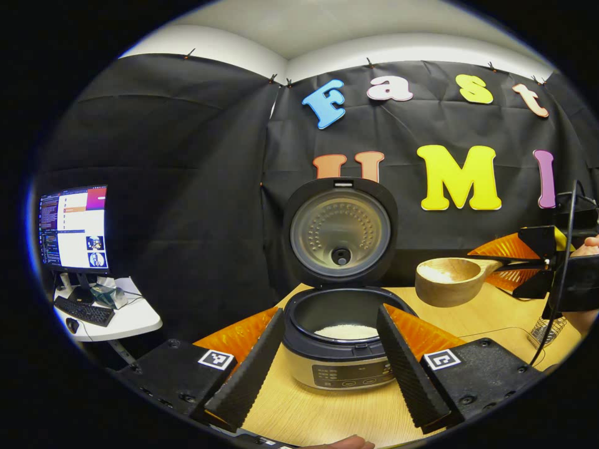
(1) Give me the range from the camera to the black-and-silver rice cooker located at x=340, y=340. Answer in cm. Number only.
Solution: 19.1
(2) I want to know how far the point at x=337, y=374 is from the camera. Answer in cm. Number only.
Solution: 16.4
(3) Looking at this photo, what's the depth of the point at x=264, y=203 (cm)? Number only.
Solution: 92.9
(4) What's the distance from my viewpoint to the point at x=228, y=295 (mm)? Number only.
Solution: 855
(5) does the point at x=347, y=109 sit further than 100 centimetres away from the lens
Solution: no
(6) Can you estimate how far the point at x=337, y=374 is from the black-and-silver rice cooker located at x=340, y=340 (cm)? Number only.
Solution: 5.3
